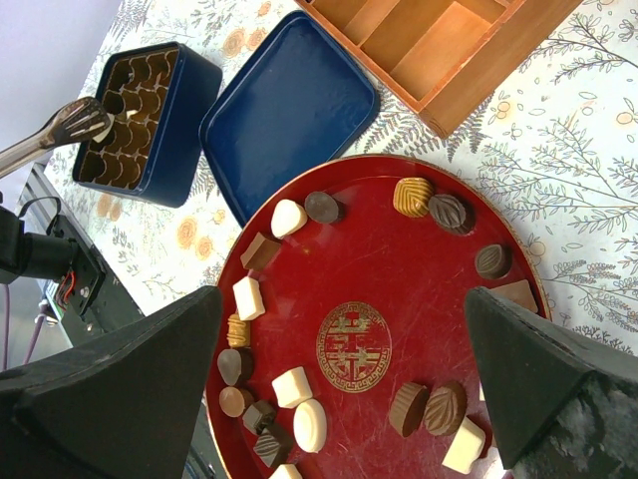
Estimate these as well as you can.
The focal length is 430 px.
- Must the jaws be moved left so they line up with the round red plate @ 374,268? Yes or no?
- No.
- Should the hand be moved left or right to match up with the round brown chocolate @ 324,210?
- Left.
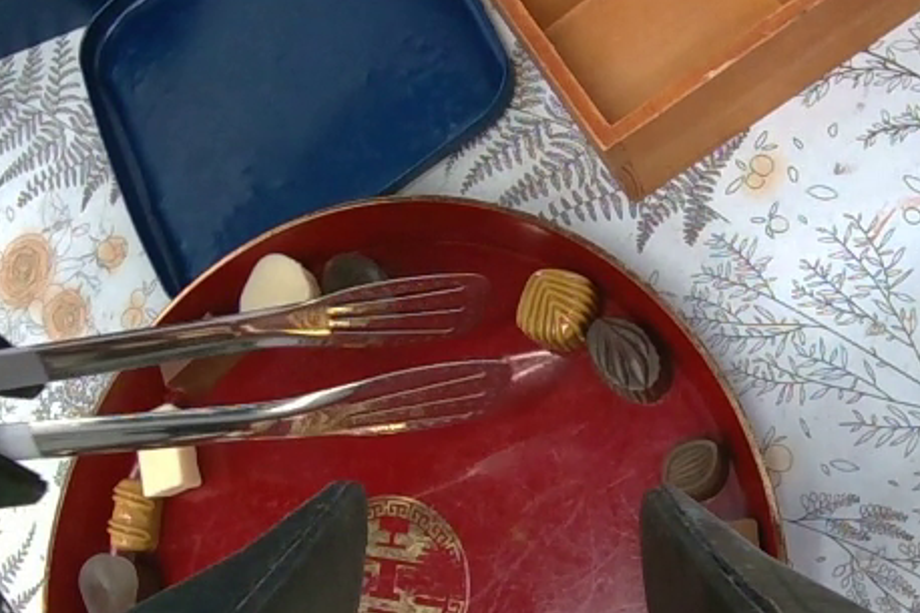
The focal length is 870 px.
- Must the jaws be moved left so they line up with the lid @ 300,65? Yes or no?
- Yes.
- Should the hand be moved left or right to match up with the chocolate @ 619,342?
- Right.
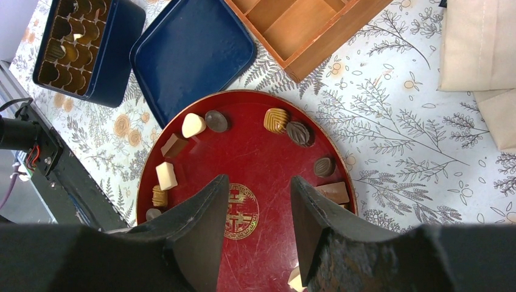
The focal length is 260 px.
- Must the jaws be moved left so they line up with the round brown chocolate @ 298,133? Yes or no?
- No.
